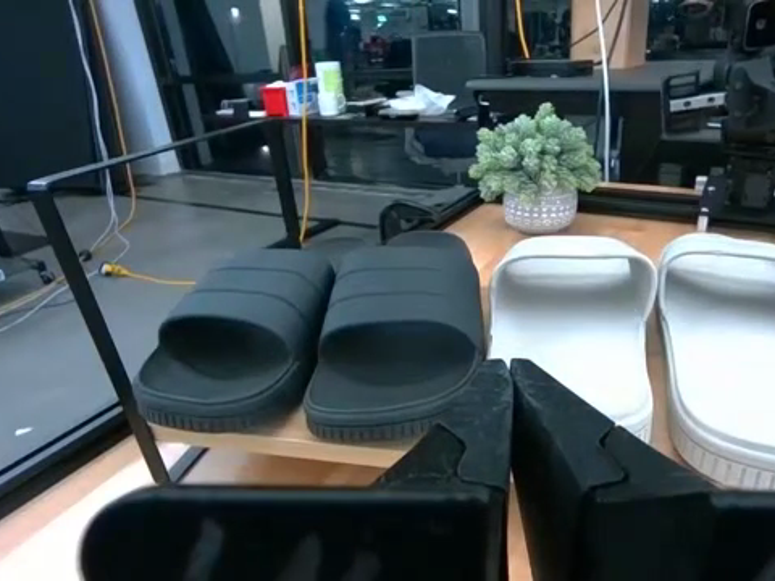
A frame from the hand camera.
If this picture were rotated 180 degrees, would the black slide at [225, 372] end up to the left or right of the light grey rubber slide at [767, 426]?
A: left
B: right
B
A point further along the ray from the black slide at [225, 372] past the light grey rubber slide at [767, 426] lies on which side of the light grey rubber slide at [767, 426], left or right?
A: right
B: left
A
